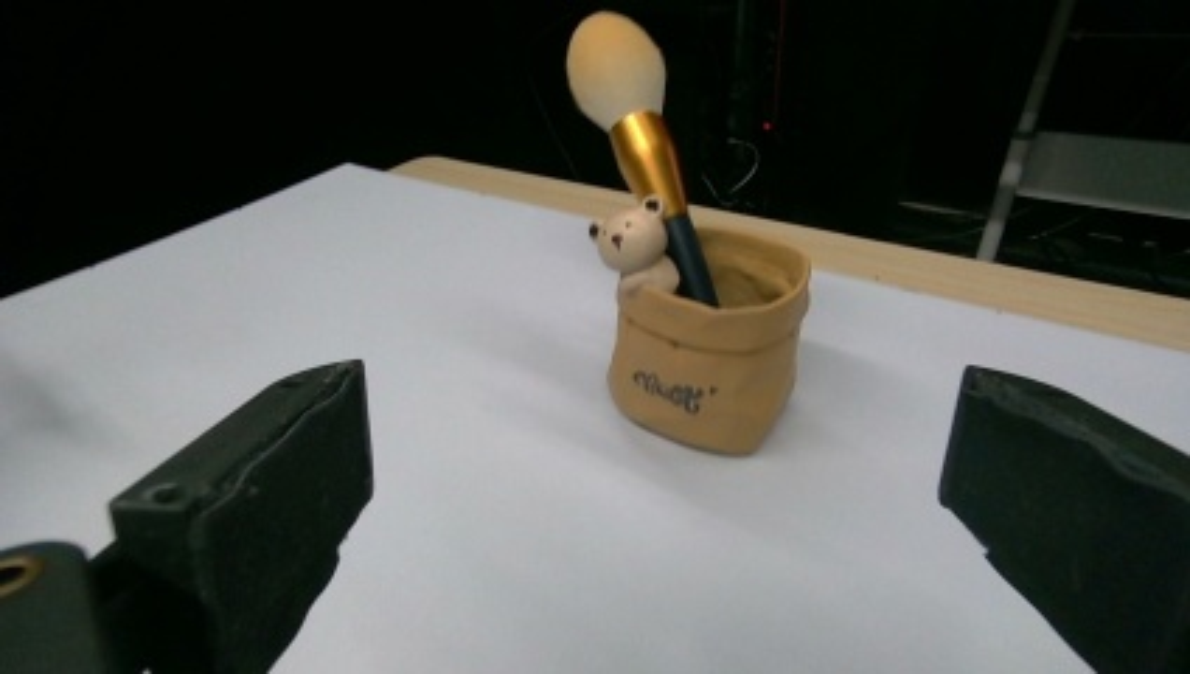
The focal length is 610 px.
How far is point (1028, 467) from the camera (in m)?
0.07
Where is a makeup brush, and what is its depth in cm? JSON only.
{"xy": [613, 54], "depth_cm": 27.2}
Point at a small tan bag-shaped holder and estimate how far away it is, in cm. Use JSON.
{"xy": [705, 358], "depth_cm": 23.6}
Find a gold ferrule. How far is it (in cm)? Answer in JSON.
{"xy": [641, 144], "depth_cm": 25.7}
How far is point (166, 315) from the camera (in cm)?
41.8
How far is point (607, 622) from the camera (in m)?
0.21
